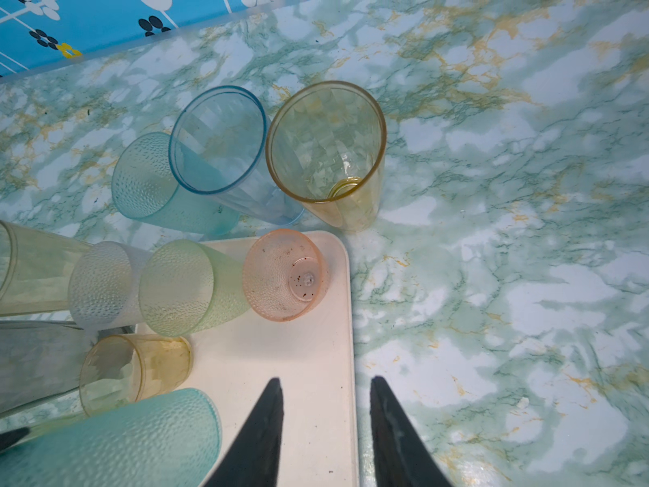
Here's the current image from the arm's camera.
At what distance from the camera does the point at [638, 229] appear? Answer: About 24.5 centimeters
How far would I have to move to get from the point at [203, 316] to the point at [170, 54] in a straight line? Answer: About 42.5 centimeters
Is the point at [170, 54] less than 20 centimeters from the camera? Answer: No
